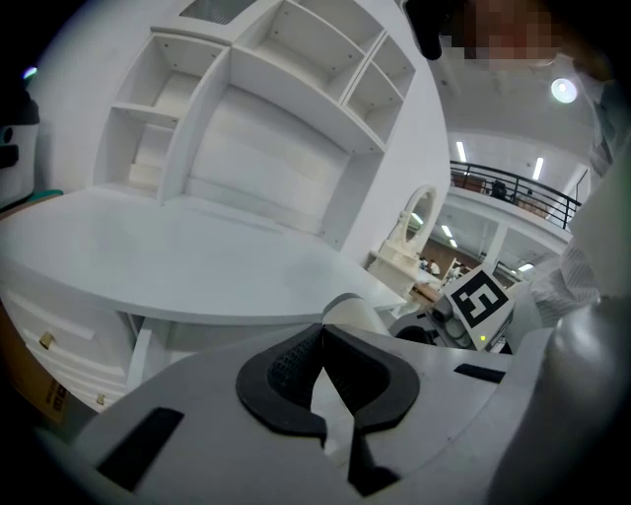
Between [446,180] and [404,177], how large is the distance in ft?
3.66

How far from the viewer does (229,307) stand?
152mm

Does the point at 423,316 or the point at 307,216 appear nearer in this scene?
the point at 423,316

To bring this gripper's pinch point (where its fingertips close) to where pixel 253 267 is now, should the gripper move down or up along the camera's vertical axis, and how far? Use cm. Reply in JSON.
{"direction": "up", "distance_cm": 2.6}

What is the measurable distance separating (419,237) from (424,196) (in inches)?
17.99

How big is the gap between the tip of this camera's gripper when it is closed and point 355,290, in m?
0.26

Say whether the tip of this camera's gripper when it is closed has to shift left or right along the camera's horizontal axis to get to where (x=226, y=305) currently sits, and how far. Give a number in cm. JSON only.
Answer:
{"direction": "left", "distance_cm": 11.4}

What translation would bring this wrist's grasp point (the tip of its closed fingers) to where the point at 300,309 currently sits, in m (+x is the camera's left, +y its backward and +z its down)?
(0.034, -0.095, 0.028)

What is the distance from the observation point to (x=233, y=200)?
1.877 ft

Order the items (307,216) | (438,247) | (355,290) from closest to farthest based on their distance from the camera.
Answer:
(355,290) → (307,216) → (438,247)

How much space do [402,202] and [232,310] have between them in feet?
4.55

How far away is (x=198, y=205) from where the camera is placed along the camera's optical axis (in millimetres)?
421

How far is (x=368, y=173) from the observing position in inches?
24.89

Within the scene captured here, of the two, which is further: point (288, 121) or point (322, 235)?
point (322, 235)

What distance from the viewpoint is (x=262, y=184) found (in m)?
0.61

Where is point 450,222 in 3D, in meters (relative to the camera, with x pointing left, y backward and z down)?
(-4.243, -3.847, -0.973)

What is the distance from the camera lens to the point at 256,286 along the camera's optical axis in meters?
0.21

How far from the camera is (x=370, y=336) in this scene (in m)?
0.09

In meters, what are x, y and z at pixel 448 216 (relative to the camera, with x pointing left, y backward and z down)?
(-4.141, -3.819, -1.154)

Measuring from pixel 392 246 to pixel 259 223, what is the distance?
3.553 ft

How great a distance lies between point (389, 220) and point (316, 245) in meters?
0.83

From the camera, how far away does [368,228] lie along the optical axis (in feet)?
3.47

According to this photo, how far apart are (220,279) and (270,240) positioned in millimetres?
260

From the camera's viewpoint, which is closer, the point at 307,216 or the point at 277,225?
the point at 277,225

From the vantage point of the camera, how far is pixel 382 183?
3.058 ft

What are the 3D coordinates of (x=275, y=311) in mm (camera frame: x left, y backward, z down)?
(55, -181, 75)

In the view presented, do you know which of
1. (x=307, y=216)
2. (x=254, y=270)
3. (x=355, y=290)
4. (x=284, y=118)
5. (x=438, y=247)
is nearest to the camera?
(x=254, y=270)
